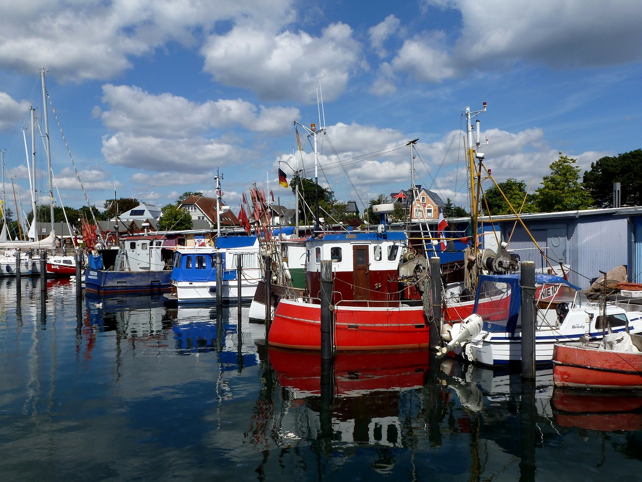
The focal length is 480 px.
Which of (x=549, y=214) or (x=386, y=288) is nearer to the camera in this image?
(x=386, y=288)

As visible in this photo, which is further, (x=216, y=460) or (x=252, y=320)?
(x=252, y=320)

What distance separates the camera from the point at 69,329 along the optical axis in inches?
816

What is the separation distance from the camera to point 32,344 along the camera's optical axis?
58.7ft

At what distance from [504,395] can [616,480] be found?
3792 mm

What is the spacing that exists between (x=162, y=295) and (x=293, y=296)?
18400 mm

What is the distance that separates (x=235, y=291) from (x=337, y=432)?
62.3 feet

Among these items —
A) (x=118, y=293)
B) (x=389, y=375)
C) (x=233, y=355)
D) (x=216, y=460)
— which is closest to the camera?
(x=216, y=460)

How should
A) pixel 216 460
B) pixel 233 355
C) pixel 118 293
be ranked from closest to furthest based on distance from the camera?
pixel 216 460 → pixel 233 355 → pixel 118 293

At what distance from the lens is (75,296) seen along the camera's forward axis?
3150 cm

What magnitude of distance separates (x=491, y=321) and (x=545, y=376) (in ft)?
6.42

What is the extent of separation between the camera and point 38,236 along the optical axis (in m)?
53.5

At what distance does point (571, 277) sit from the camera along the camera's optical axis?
21828 mm

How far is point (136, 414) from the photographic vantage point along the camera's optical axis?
1066 centimetres

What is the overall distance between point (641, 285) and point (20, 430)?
1922 centimetres

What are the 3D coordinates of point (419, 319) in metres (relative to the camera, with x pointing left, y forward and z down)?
(-3.17, 15.41, 2.51)

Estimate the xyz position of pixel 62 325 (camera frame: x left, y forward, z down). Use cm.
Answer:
(1163, 2158, 380)

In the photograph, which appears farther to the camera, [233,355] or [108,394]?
[233,355]

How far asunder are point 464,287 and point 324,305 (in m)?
7.26

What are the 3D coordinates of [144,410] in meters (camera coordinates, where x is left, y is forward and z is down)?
(4.00, 10.90, 3.86)

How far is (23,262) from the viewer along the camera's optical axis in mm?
47375

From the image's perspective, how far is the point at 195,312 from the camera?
2556 cm

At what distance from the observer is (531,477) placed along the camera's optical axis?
785cm
